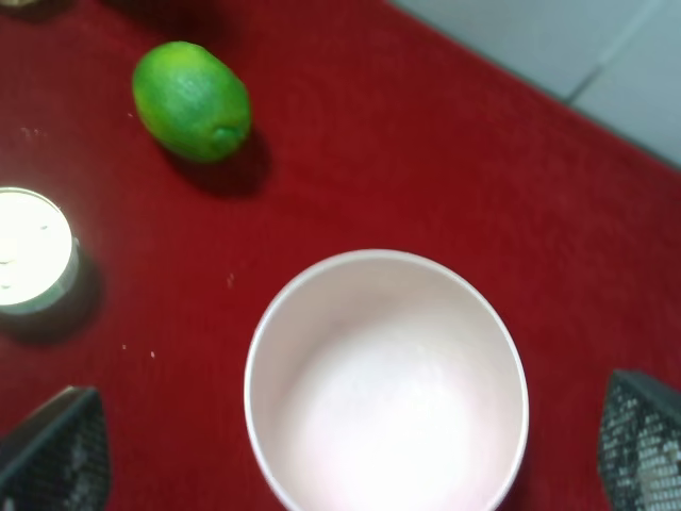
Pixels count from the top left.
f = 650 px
direction to move the pale pink bowl at (386, 404) to reach the lime, left or right: left
Considering only the image's vertical axis, the way the pale pink bowl at (386, 404) lies from the lime is down.
